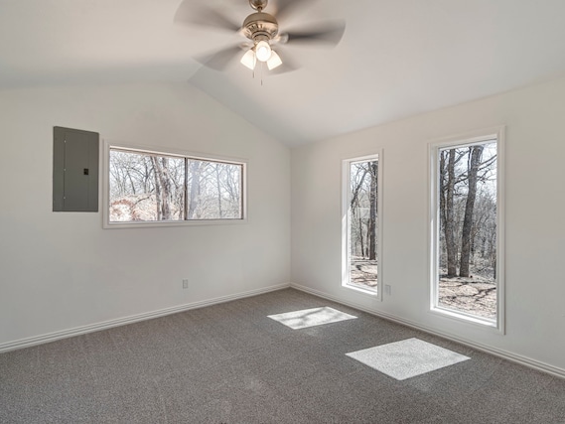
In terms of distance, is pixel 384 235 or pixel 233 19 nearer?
pixel 233 19

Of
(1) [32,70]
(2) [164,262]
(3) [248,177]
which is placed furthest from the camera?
(3) [248,177]

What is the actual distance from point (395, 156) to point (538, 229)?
1553 millimetres

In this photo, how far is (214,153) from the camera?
424cm

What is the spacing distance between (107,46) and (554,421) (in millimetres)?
4156

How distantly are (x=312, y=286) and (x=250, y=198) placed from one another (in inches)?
66.5

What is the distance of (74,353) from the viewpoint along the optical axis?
2799 millimetres

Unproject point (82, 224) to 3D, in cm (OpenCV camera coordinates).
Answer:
(-215, 14, 324)

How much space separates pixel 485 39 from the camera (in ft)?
7.26

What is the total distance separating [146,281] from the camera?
367 centimetres

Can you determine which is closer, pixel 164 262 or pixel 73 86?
pixel 73 86

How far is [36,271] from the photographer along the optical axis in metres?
2.99

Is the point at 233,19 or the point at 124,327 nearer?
the point at 233,19

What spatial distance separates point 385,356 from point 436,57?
8.64 feet

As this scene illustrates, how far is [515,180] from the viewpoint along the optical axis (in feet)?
8.64

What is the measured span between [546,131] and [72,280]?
15.3ft

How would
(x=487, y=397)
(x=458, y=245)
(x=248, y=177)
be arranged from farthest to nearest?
1. (x=248, y=177)
2. (x=458, y=245)
3. (x=487, y=397)

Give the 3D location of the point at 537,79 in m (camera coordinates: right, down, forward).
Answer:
(2.10, -1.08, 2.45)

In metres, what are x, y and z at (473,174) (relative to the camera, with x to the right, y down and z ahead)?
(1.93, -0.38, 3.02)

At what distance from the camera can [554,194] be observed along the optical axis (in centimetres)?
242

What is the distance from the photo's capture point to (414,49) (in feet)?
8.09

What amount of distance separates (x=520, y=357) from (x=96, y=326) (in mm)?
4183

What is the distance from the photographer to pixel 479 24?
2.10 m
